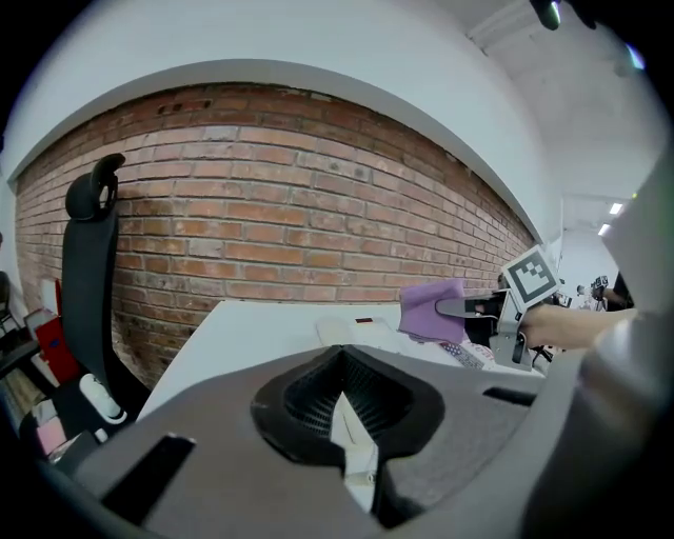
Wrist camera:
Question: What's the distance to the cloth located at (432,311) from the camera position?
Answer: Depth: 26.4 centimeters.

Question: Which is farther away in this picture, the phone located at (358,333) or the point at (358,356)?
Answer: The phone located at (358,333) is more distant.

Question: how far apart the cloth located at (432,311) and the phone located at (358,333)
Answer: Around 14.3 centimeters.

Question: How far is the point at (268,130) from me, looking through this camera?
Answer: 36.2 centimeters from the camera.

Question: how far away is the point at (358,356) from the point at (226,250)
Answer: About 48.1 centimeters.

Question: How much deeper does the point at (432,144) sit in the image than the point at (369,356)?
Answer: Roughly 43.6 centimeters.

